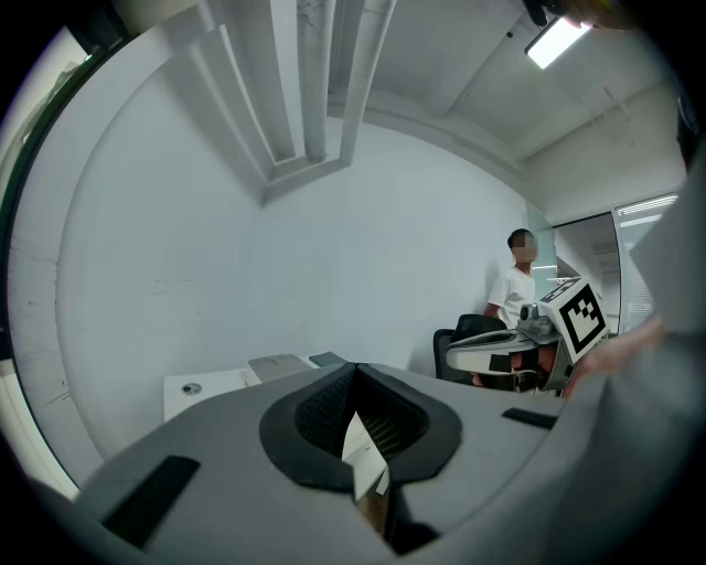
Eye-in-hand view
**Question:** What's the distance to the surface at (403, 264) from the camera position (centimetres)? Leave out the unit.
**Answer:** 107.7

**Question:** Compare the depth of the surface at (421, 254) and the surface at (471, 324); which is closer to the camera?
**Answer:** surface at (471, 324)

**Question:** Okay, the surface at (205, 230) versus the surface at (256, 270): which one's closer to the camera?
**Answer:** surface at (205, 230)

